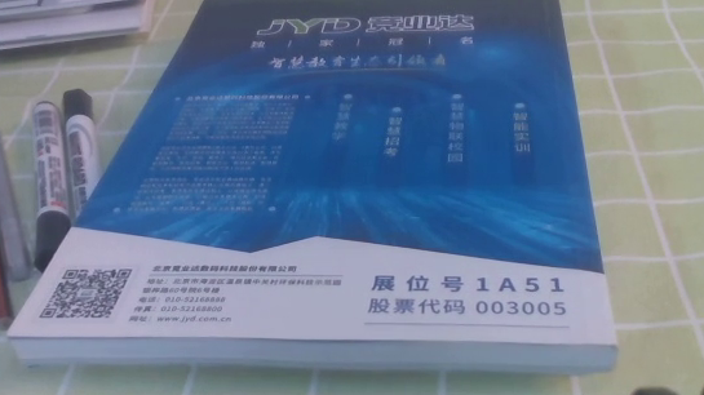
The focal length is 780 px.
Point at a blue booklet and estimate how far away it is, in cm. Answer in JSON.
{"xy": [355, 155], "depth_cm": 33.8}
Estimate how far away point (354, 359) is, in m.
0.268
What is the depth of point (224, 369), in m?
0.294
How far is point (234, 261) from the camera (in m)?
0.294
